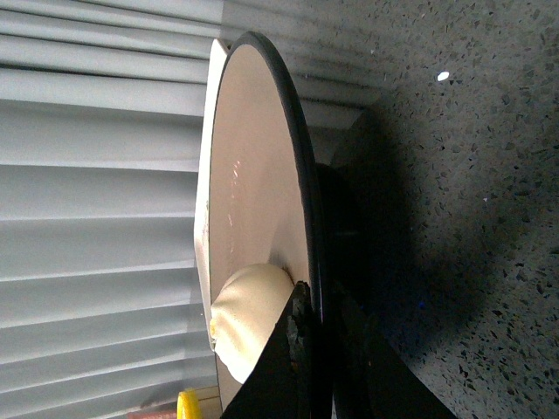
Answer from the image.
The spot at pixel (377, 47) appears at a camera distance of 6 in.
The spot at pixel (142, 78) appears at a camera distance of 21 in.
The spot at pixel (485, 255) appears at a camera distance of 4 in.
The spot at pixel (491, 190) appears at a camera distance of 4 in.
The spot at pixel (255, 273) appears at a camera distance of 7 in.
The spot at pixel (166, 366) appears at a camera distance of 43 in.
